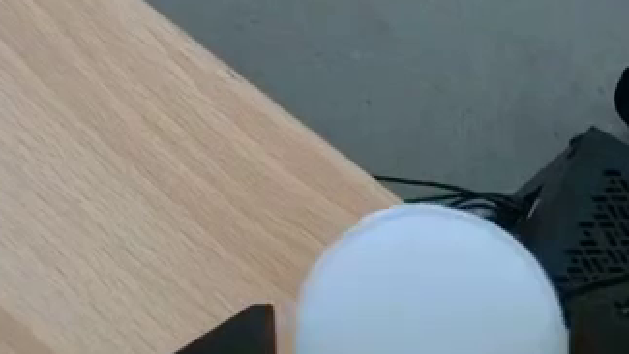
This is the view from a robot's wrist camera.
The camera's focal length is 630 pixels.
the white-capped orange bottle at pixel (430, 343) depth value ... 10.1 centimetres
